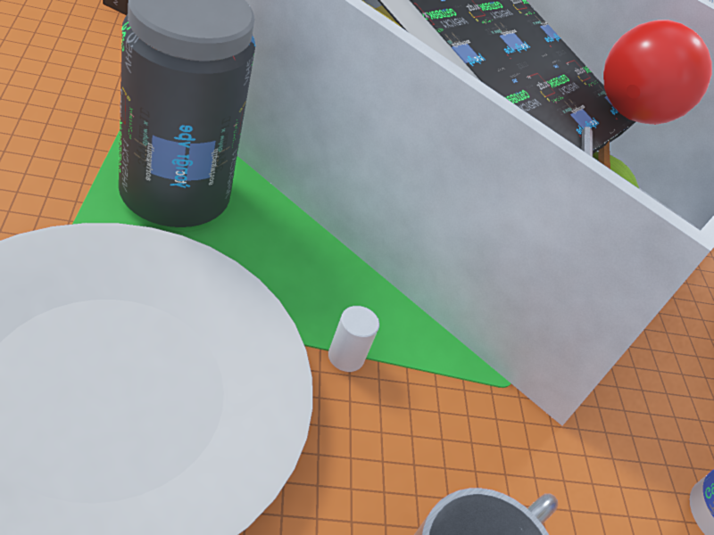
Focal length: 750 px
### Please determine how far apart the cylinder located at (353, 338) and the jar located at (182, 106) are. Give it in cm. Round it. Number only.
17

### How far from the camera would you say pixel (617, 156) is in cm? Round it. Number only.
70

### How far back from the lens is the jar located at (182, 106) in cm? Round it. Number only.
45

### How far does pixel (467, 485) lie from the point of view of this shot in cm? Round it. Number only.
45

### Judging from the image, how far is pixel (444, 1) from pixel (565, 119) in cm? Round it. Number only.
12

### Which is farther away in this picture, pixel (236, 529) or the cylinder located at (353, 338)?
cylinder located at (353, 338)

